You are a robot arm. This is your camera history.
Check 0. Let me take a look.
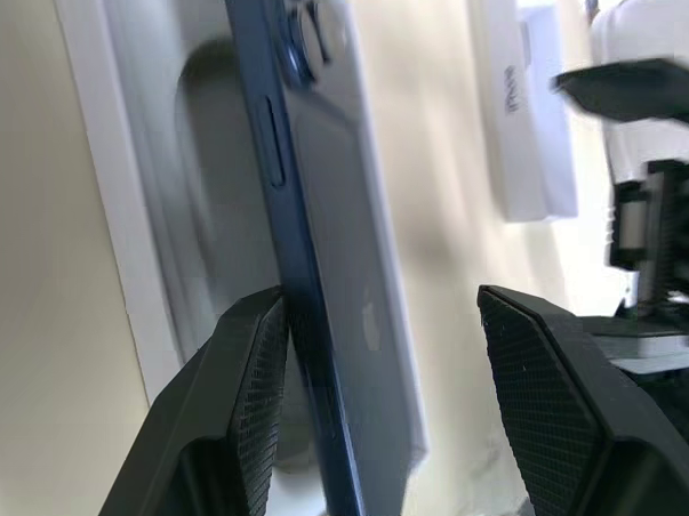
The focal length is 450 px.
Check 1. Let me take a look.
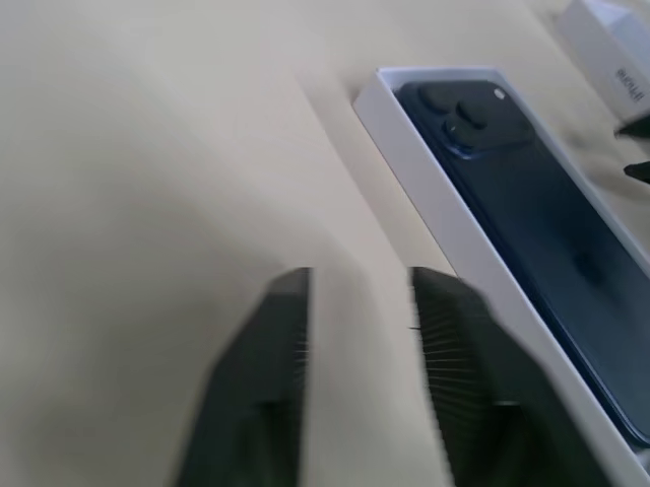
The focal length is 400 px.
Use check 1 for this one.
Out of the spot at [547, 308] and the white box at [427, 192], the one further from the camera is the white box at [427, 192].
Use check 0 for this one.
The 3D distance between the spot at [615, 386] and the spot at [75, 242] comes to 4.2 inches.
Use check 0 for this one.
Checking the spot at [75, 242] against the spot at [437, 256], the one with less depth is the spot at [75, 242].
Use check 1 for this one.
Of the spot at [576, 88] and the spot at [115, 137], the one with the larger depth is the spot at [576, 88].
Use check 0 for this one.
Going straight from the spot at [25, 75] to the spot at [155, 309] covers 2.3 inches.
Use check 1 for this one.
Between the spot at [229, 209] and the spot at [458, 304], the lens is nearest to the spot at [458, 304].
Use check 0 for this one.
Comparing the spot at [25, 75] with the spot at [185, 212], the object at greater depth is the spot at [185, 212].
